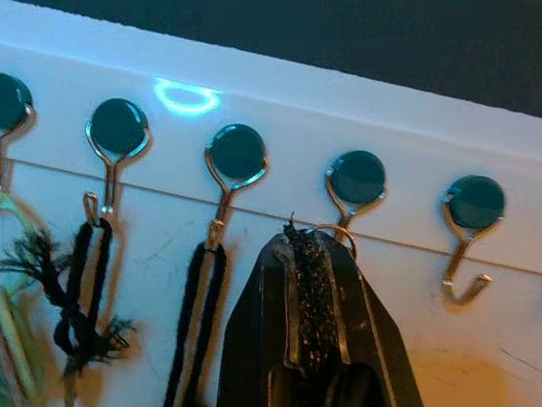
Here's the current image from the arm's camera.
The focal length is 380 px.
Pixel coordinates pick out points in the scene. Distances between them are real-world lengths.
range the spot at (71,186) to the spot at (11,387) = 0.066 m
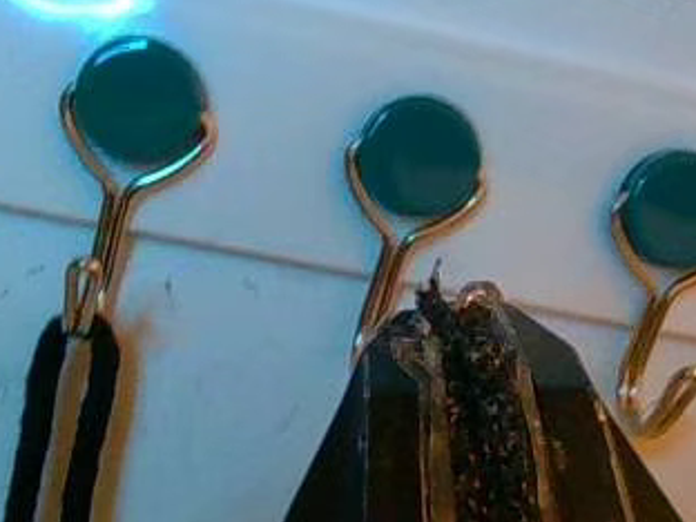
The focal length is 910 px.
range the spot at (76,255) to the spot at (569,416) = 0.078 m
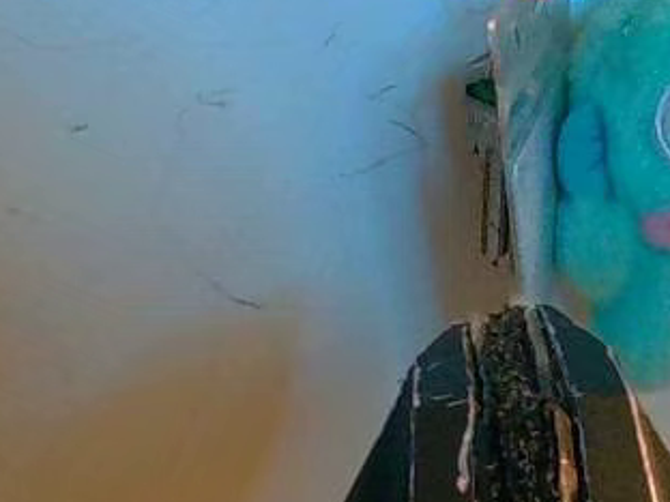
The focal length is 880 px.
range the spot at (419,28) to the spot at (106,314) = 0.067 m
